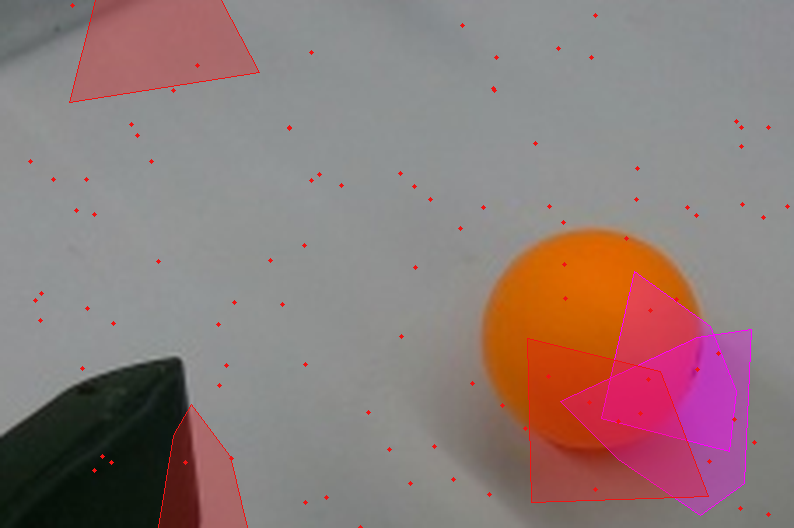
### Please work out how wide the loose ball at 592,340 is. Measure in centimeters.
About 3.8 centimeters.

